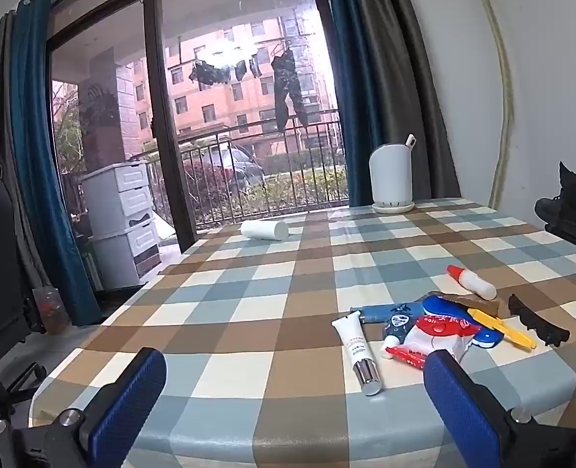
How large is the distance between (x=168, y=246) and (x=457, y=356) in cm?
243.8

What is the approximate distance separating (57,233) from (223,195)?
1.063 m

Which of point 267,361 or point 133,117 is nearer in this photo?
point 267,361

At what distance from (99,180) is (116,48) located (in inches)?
39.09

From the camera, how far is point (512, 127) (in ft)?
3.871

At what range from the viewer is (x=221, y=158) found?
5.727 ft

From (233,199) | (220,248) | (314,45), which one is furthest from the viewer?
(233,199)

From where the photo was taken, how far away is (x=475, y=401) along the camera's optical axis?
0.063 meters

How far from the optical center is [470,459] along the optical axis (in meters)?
0.055

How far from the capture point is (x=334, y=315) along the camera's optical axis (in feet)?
1.032

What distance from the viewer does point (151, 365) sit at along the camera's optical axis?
0.301 feet

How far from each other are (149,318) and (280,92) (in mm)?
1503

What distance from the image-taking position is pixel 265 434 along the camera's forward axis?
0.553 ft

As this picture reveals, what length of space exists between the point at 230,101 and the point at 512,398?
1.767 metres

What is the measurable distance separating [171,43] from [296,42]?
0.741 meters

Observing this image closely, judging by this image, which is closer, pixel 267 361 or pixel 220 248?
pixel 267 361

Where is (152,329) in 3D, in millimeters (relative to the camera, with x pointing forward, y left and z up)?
(341, 172, -116)

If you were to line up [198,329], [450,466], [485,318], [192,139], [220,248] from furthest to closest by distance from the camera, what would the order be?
[192,139], [220,248], [198,329], [485,318], [450,466]

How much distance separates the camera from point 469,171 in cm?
128.5

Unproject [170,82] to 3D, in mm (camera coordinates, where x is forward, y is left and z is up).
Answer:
(1512, 675, 895)

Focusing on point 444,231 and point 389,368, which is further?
point 444,231

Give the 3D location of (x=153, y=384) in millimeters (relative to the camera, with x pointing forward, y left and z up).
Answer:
(90, 48, -52)

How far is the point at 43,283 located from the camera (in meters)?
1.517
